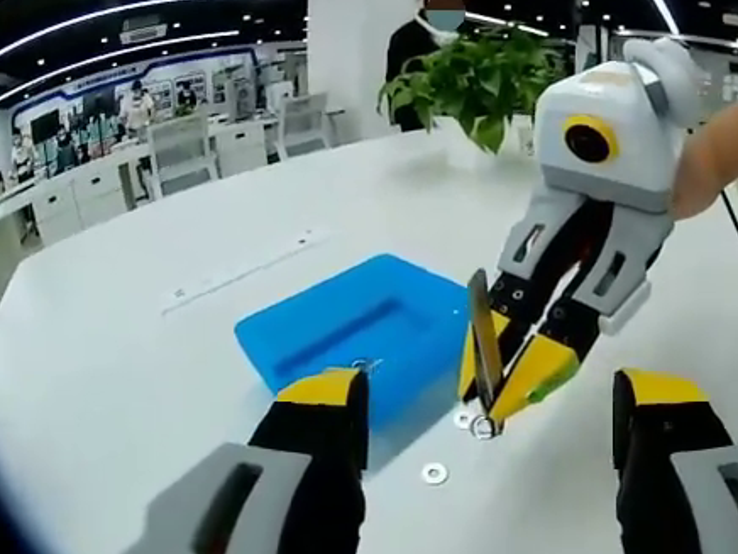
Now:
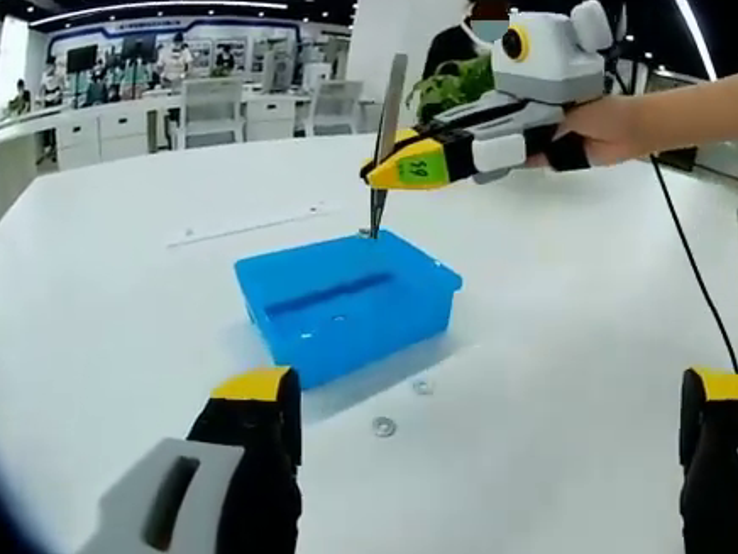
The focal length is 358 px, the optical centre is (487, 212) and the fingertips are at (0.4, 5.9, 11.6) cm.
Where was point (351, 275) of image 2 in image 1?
[357, 311]
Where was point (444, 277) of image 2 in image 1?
[451, 291]
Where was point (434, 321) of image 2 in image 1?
[456, 344]
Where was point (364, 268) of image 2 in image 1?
[370, 300]
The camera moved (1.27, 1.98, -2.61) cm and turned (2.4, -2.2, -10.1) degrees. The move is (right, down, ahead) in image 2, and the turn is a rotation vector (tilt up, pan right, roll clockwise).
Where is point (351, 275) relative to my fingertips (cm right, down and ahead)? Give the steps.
In image 1: (357, 311)
Lens distortion: small
With the camera's turn undone = (357, 311) rotated by (-2.4, 2.2, 10.1) degrees = (354, 303)
Disparity in y = 303 - 275 = 28 px
Pixels from centre = 303 - 212 = 91 px
Depth = (focal length · move down - pixels from centre · move ahead) / disparity = (358 · 1.98 - 91 · (-2.61)) / 28 = (708.84 - (-237.51)) / 28 = 946.35 / 28 = 33.8 cm
Right of the camera ≈ -13.7 cm
Down from the camera ≈ 6.3 cm
From the fingertips = (right, down, depth) - fingertips = (-13.7, 6.3, 33.8) - (0.4, 5.9, 11.6) = (-14.1, 0.4, 22.2) cm
If I closed now, would that point be between the fingertips? no
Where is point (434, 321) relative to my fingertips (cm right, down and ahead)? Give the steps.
In image 1: (456, 344)
Lens distortion: too large to triangulate
Estimated depth ≈ 29.0 cm
Right of the camera ≈ -4.5 cm
Down from the camera ≈ 9.1 cm
From the fingertips = (right, down, depth) - fingertips = (-4.5, 9.1, 29.0) - (0.4, 5.9, 11.6) = (-4.9, 3.2, 17.4) cm
If I closed now, would that point be between the fingertips? no
